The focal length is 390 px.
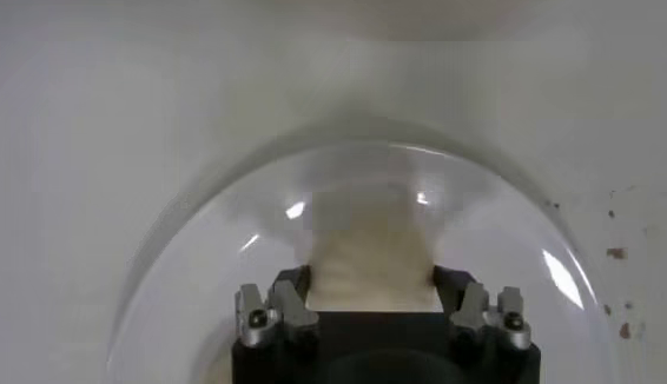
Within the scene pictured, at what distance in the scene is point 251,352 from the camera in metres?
0.142

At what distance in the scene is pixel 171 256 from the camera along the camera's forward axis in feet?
0.776

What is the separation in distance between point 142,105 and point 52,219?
3.65 inches

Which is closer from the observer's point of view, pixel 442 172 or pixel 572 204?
pixel 442 172

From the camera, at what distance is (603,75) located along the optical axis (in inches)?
11.62

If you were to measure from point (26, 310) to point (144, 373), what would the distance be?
0.088 metres

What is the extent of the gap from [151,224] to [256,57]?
0.442 ft

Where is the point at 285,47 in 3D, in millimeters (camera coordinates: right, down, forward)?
(-34, -103, 280)

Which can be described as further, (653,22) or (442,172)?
(653,22)

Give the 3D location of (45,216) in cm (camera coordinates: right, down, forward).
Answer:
(-18.5, 1.6, 26.0)

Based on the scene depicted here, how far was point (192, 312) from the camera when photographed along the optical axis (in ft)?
0.800

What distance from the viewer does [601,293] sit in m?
0.277

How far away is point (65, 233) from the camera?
26.0 cm

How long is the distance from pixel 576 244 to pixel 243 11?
29.7 centimetres

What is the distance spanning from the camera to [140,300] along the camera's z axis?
23.3 centimetres

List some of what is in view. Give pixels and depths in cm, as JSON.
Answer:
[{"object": "plate", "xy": [184, 272], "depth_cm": 24.0}]

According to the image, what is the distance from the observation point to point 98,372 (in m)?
0.254
